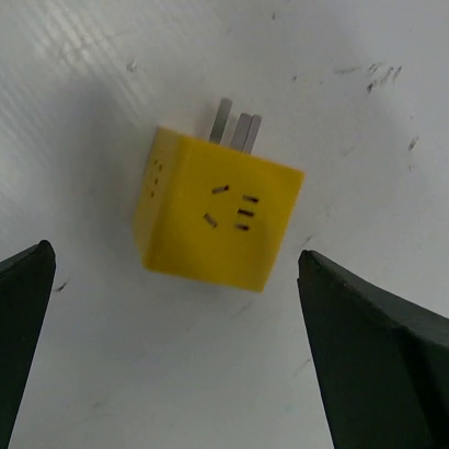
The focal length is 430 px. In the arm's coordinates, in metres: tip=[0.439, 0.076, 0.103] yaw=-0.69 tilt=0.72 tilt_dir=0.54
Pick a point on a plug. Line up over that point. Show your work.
Plug: pixel (217, 203)
Spot straight below the gripper: (158, 235)
Offset right in the image ≈ 0.025 m
Offset up in the image ≈ 0.013 m
Image right, in the arm's axes = (cos(yaw), sin(yaw)) = (cos(-0.69), sin(-0.69)) = (0.771, -0.637)
Image up, in the arm's axes = (-sin(yaw), cos(yaw)) = (0.637, 0.771)
Move = offset right * image right + offset up * image up = 0.025 * (0.771, -0.637) + 0.013 * (0.637, 0.771) = (0.028, -0.006) m
New position = tip + move = (0.439, 0.076) + (0.028, -0.006) = (0.467, 0.070) m
Length of the move = sqrt(0.028^2 + (-0.006)^2) = 0.029 m
Lined up already (within 0.02 m)? 0.029 >= 0.02, so no
